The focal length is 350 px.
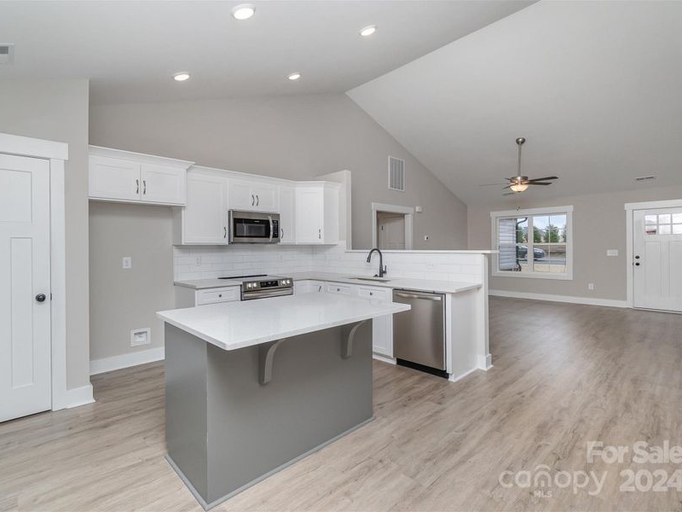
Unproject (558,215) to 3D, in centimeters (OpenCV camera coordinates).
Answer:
(492, -92, 823)

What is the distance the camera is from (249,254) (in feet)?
16.1

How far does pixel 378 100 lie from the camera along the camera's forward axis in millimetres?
6359

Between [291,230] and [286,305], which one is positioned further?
[291,230]

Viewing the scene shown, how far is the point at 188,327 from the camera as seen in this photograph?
5.77ft

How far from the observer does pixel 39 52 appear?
2227 millimetres

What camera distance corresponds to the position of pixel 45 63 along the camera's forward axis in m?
2.39

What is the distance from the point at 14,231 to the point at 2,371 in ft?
3.40

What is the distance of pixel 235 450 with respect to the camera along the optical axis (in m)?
1.85

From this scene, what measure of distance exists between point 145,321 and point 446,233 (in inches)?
272

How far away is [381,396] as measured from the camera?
3.06 m

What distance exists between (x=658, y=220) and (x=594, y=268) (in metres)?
1.36

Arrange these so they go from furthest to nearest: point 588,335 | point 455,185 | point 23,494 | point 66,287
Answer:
point 455,185 > point 588,335 > point 66,287 > point 23,494

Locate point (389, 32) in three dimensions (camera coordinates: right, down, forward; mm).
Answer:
(460, -2164, 3441)

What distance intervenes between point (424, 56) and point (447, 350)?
4.16m

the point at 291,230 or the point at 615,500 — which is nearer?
the point at 615,500

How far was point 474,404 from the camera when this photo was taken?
293cm

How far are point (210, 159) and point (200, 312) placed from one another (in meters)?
2.96

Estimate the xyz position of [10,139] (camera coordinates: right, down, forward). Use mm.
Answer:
(-2440, -858, 2506)

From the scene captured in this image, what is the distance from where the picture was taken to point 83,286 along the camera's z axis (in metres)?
2.87

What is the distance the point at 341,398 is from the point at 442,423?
31.9 inches

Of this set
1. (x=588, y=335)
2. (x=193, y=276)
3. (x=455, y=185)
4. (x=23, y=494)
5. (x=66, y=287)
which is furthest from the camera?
(x=455, y=185)

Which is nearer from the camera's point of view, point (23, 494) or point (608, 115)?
point (23, 494)
